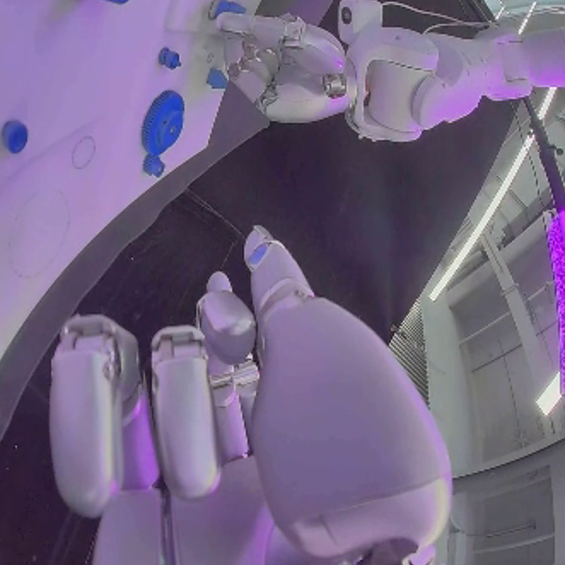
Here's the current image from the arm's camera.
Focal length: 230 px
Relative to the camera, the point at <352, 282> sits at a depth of 1210 mm.
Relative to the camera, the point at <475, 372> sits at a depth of 2167 mm.
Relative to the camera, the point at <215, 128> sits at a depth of 385 mm.
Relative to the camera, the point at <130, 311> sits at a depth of 670 mm.
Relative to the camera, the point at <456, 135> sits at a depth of 915 mm.
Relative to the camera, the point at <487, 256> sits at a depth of 2233 mm.
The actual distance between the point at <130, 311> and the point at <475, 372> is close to 3365 mm.
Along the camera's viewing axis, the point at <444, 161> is 974 mm out.
